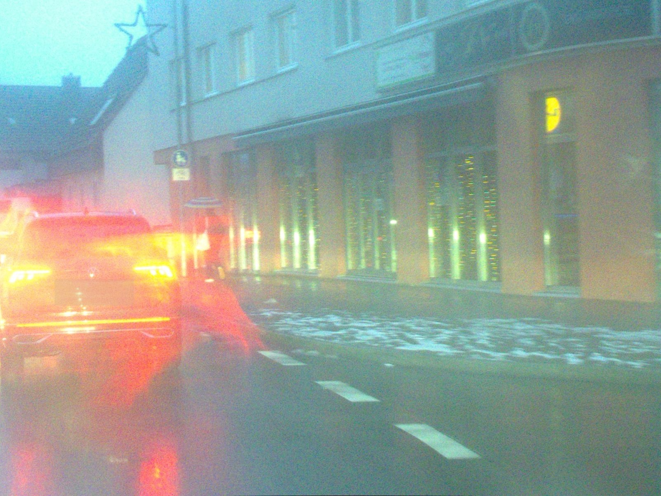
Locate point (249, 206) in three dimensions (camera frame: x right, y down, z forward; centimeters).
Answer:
(-196, -101, 3428)

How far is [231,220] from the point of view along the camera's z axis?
30472mm

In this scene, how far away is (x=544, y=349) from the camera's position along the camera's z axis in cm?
1467

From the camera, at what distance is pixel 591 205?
19249 mm

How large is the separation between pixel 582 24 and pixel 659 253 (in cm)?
324

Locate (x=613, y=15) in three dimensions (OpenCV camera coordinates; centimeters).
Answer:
(371, -304, 1855)

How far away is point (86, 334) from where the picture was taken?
13127mm

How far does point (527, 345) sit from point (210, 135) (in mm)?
22789

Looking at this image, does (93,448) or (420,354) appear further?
(420,354)

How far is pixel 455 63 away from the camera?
22.4 metres

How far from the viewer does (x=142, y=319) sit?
13.2 meters

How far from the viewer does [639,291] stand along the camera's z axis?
61.2ft

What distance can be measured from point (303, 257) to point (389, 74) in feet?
21.5

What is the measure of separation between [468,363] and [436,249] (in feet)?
31.5

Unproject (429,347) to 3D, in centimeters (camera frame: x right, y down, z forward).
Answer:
(105, 106, 1507)

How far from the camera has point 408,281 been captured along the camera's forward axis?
2477 cm

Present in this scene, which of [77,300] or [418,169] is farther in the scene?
[418,169]

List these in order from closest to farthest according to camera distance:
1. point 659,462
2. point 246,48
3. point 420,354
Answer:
point 420,354 → point 659,462 → point 246,48

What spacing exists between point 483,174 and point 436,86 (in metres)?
2.02

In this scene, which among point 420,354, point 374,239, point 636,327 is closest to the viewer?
point 420,354

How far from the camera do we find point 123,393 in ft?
43.4

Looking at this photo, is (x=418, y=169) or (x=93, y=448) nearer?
(x=93, y=448)

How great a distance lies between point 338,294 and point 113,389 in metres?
15.4
